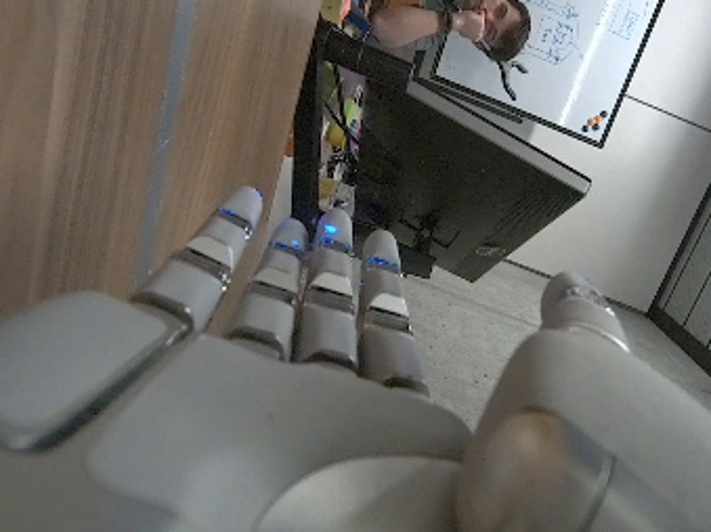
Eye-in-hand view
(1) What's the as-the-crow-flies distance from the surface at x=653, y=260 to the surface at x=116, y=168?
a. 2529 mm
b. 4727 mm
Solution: a
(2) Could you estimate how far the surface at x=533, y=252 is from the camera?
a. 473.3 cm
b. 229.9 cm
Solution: b
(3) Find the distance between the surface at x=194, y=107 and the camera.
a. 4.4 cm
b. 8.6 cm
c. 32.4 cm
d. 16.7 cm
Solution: c
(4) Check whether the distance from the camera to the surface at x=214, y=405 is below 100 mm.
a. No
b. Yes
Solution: b
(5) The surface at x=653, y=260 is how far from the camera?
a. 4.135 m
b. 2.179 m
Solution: b
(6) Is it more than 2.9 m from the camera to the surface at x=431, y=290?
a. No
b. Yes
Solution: a
